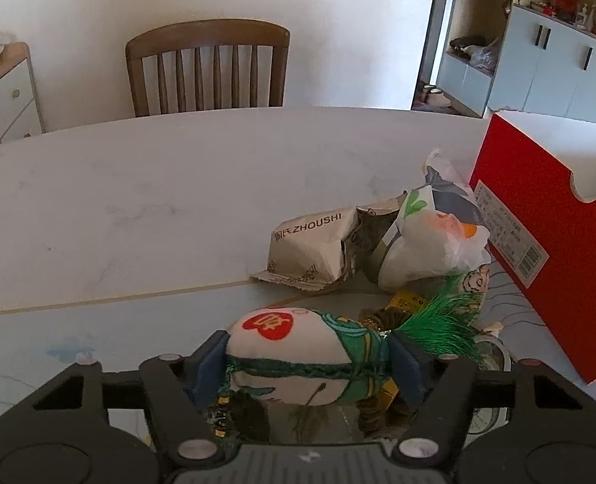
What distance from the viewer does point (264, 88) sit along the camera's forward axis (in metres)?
1.075

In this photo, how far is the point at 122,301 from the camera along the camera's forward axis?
26.1 cm

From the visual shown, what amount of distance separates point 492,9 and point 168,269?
3.097 metres

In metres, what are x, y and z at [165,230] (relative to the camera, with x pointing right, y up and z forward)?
(-0.118, 0.011, 0.324)

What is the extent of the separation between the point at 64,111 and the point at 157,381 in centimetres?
96.0

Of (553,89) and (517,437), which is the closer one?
(517,437)

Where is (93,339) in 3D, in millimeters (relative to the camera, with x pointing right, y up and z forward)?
(-144, -67, 232)

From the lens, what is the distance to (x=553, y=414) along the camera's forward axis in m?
0.060

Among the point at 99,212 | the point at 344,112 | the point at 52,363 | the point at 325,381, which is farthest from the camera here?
the point at 344,112

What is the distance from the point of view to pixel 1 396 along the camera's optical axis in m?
0.181

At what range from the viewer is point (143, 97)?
84.8 centimetres

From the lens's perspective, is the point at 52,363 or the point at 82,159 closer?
the point at 52,363

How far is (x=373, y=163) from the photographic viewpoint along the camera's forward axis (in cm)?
42.9

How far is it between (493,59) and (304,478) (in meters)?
3.062

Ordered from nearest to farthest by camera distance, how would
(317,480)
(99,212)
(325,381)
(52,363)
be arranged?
(317,480), (325,381), (52,363), (99,212)

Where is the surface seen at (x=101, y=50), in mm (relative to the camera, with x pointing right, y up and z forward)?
(-477, 466, 745)

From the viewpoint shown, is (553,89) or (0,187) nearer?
(0,187)

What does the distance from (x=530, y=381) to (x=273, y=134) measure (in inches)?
17.26

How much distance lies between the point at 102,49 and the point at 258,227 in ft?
2.476

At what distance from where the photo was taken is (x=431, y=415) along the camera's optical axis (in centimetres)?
6.9

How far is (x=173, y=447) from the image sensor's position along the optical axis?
6.0cm

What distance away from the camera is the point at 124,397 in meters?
0.085

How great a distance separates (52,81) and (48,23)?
147 mm
